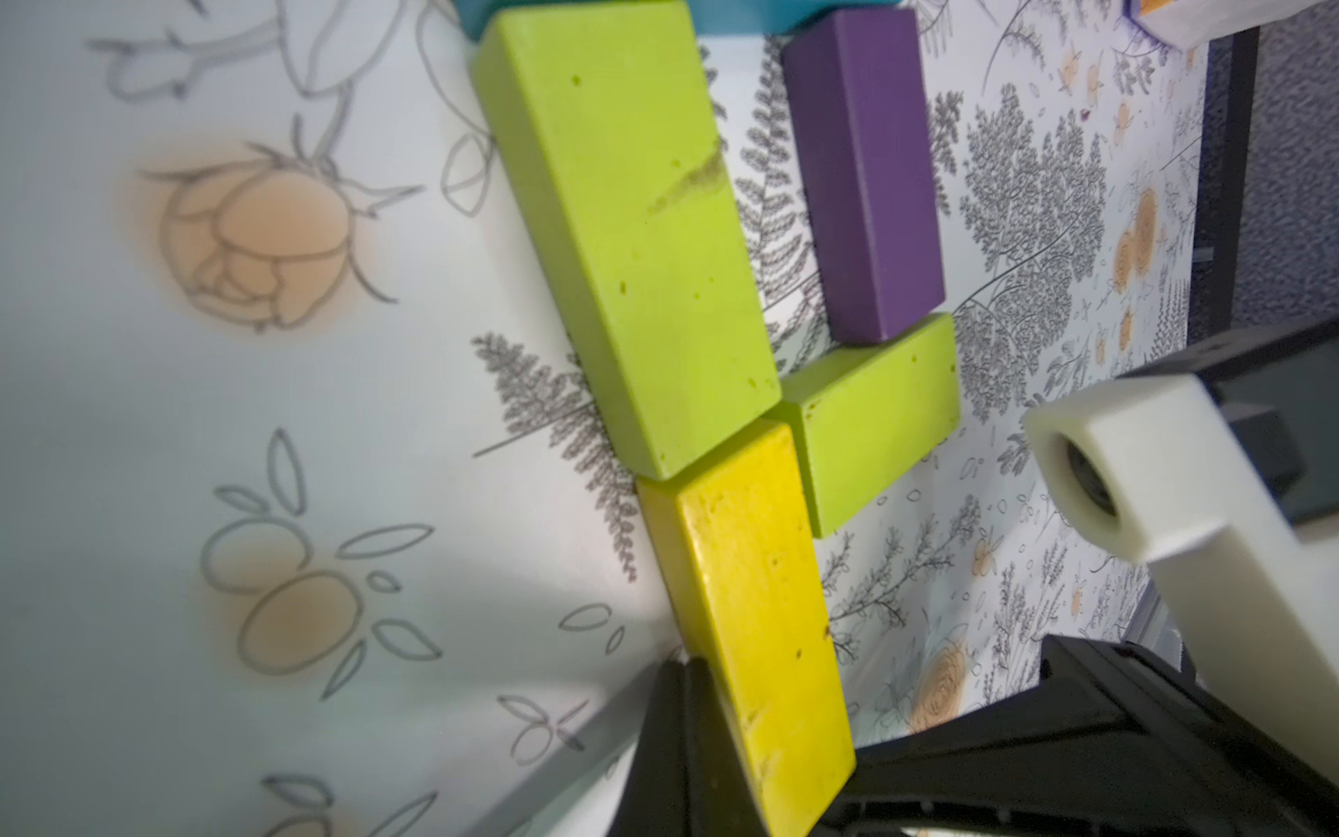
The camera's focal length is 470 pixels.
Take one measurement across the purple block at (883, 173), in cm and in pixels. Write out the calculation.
Actual size ≈ 3.0 cm
Edge pixels: (803, 183), (933, 167)
Size in the image = √((933 − 803)² + (183 − 167)²) = 131 px
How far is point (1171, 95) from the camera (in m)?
0.273
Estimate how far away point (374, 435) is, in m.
0.063
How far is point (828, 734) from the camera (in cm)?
10.6
